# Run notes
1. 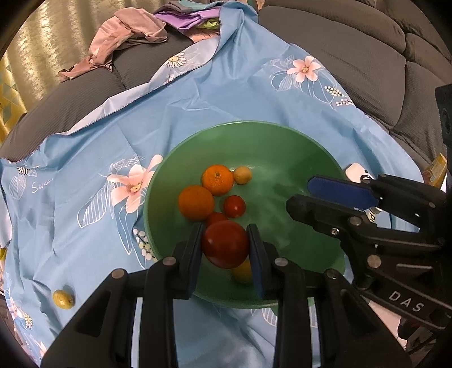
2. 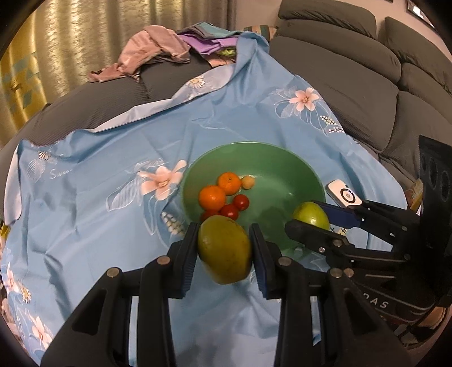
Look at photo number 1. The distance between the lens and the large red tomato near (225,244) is 10 cm.
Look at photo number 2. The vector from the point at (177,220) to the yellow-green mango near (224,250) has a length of 18 cm.
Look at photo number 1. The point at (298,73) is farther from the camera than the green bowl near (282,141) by 21 cm.
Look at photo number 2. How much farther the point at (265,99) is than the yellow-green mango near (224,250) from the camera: 50 cm.
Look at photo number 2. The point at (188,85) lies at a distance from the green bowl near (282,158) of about 42 cm.
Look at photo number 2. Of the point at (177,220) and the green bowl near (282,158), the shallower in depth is the point at (177,220).
